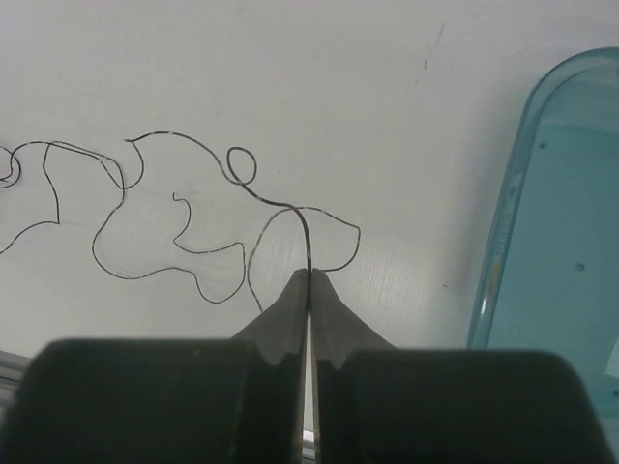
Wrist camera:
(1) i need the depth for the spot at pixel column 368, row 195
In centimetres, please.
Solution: About 41.9 cm from the camera.
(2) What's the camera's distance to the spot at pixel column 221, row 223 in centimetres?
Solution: Approximately 41.8 cm.
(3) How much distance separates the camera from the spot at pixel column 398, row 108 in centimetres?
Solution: It's 42.8 cm away.
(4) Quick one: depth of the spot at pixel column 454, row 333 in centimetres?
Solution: Around 40.4 cm.
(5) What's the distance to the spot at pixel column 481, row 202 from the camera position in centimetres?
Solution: Roughly 41.8 cm.
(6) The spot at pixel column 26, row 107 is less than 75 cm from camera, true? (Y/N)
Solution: Y.
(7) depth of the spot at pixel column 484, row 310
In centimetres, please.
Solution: 38.3 cm.
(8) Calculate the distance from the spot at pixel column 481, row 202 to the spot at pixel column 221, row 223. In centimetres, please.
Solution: ~28.8 cm
